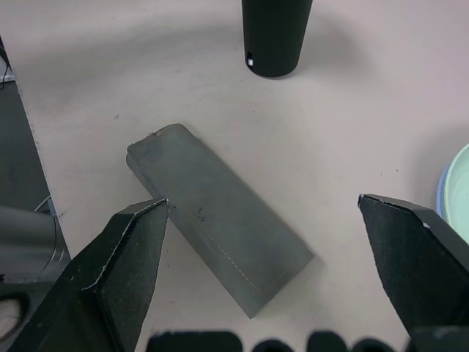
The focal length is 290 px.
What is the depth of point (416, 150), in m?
0.243
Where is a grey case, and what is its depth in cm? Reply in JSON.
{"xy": [248, 247], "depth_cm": 18.3}
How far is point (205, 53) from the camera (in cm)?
30.3
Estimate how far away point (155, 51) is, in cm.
30.5
